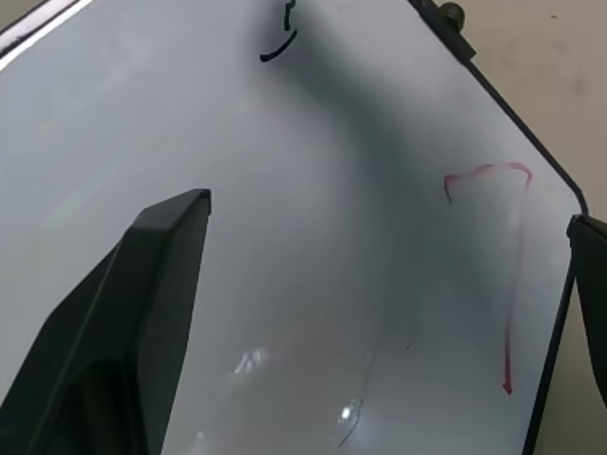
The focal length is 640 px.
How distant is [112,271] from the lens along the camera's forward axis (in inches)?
3.62

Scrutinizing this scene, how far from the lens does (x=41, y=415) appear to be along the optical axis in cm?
7.2

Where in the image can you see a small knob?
(454, 16)

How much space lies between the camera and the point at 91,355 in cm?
7.9

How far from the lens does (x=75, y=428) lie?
0.08 metres

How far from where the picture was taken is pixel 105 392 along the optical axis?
8.1 cm

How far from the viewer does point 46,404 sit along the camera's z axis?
73 millimetres

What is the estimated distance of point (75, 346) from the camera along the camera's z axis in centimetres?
8.0

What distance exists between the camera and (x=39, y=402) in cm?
7.3

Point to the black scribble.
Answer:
[291,4]
